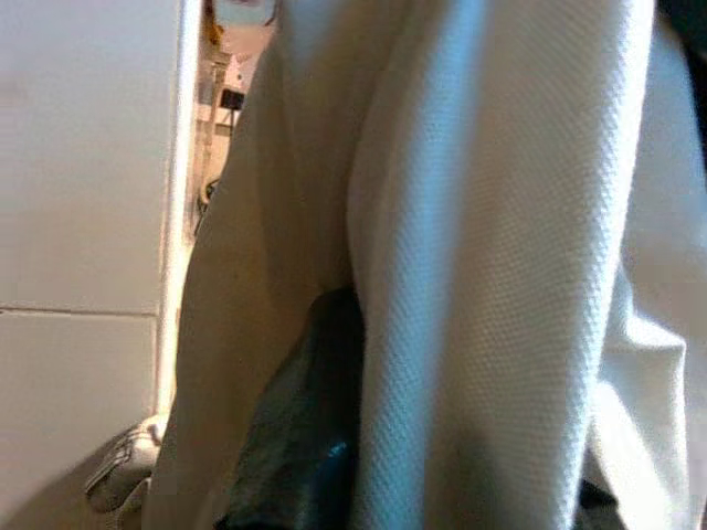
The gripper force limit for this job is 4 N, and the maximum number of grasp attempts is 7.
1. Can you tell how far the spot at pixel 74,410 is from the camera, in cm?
33.2cm
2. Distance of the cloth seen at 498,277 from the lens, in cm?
5.7cm
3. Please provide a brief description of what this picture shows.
The picture is a close view of draped, textured fabric with a dark, shiny object partly behind its folds, beside a pale panelled surface and a narrow strip of cluttered background.
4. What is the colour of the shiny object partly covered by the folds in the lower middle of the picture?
Black or very dark.
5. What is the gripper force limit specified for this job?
4 N.
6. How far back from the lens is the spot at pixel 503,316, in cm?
5.7cm
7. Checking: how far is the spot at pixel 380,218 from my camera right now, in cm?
6.1cm
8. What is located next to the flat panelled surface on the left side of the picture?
The draped fabric is next to the panelled surface.
